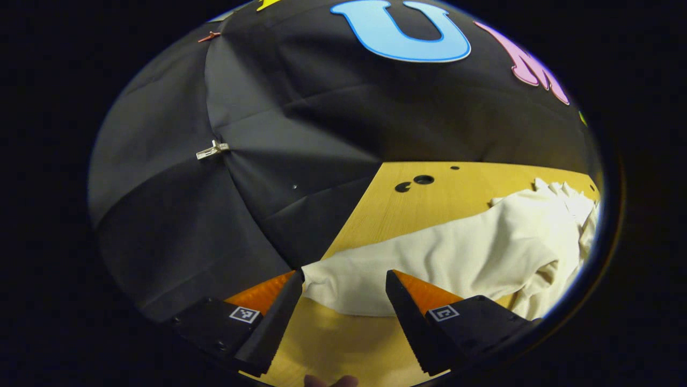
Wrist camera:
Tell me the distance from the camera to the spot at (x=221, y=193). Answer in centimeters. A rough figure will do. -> about 41 cm
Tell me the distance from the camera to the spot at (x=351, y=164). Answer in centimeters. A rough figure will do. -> about 53 cm
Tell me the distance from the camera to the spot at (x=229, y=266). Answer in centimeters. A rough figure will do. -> about 40 cm
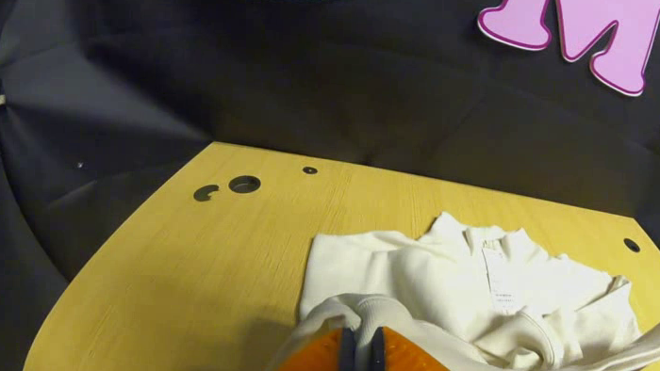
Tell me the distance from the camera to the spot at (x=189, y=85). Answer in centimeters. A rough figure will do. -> about 48 cm
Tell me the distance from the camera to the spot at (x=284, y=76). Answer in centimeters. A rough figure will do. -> about 45 cm
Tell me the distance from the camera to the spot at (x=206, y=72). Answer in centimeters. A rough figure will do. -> about 46 cm
